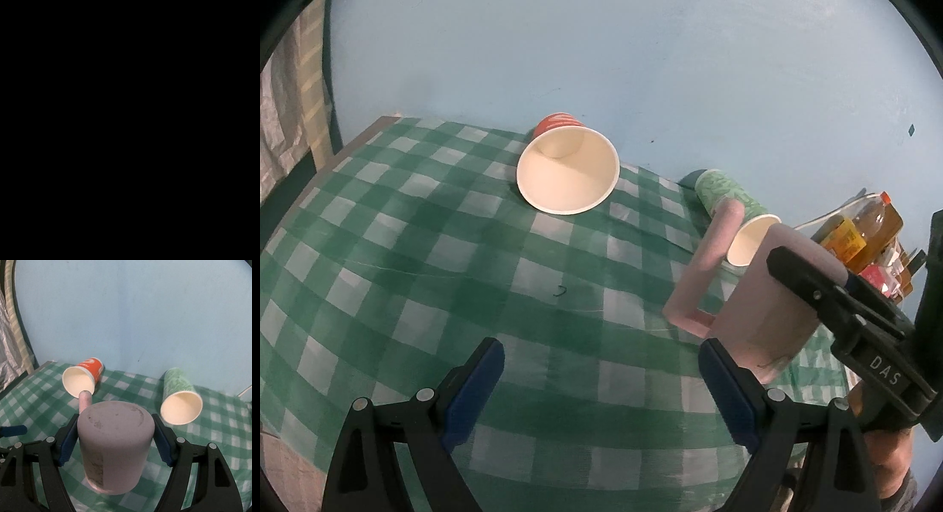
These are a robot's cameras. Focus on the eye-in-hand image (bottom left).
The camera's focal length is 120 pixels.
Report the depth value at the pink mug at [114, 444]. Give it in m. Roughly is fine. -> 0.07 m
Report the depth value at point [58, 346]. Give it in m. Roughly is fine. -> 0.40 m
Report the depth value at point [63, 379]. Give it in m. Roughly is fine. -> 0.26 m
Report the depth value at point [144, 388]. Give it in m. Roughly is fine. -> 0.32 m
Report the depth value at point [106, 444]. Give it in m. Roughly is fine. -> 0.07 m
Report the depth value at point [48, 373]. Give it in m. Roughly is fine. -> 0.37 m
